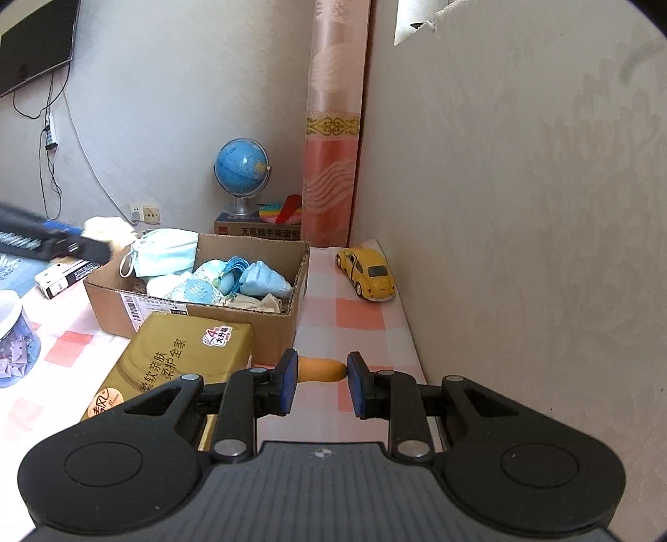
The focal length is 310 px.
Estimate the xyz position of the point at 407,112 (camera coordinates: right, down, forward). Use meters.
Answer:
(0.119, -0.248, 0.383)

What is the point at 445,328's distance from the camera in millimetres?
259

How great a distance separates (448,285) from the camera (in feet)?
0.854

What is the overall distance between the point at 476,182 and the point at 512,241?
0.223ft

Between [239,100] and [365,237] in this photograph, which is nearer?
[365,237]

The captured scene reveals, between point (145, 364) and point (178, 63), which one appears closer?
point (145, 364)

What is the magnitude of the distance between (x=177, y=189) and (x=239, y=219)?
40.3 cm

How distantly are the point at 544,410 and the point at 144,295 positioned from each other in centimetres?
31.3

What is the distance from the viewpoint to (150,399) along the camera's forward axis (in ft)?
0.240

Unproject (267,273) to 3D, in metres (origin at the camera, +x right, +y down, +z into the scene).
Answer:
(-0.055, -0.013, 0.300)

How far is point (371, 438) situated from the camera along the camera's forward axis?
0.223 m

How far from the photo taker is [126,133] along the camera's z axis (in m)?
1.050

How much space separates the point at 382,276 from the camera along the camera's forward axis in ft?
1.262

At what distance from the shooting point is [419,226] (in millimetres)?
342

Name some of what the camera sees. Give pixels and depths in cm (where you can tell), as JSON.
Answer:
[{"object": "gold tissue pack", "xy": [179, 367]}, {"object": "yellow toy car", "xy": [369, 273], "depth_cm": 38.3}, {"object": "cream cloth", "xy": [106, 227]}, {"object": "open cardboard box", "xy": [274, 332], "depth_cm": 25.6}, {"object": "globe", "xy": [242, 169], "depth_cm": 100.4}, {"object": "clear jar", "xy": [13, 334]}]

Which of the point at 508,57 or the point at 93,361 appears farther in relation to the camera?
the point at 93,361

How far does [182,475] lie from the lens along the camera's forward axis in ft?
0.147

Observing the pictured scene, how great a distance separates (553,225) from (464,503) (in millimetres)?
148
